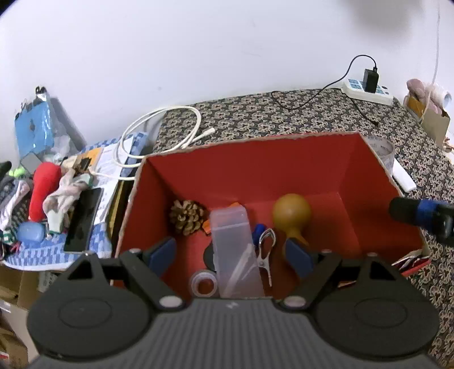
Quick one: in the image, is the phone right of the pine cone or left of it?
Left
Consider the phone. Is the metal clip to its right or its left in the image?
Right
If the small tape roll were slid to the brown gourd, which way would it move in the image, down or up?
Up
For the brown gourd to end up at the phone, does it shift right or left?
Left
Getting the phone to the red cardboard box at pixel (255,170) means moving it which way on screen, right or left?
Right
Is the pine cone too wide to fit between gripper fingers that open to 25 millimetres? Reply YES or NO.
YES
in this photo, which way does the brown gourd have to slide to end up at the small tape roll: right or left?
Left
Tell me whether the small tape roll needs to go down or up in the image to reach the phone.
Up
